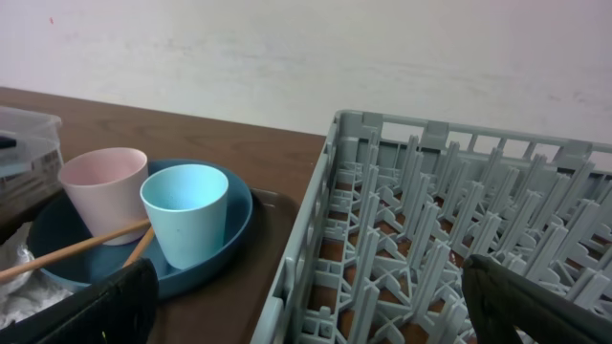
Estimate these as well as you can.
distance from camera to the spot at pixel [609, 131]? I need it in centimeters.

I'd estimate 49.7 centimeters.

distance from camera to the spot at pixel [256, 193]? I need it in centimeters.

I'd estimate 42.0 centimeters.

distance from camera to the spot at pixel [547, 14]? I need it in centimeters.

I'd estimate 44.7 centimeters.

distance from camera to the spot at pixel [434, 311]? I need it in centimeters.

I'd estimate 27.7 centimeters.

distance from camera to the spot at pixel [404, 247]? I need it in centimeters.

I'd estimate 34.2 centimeters.

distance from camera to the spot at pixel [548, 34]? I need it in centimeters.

I'd estimate 45.7 centimeters.

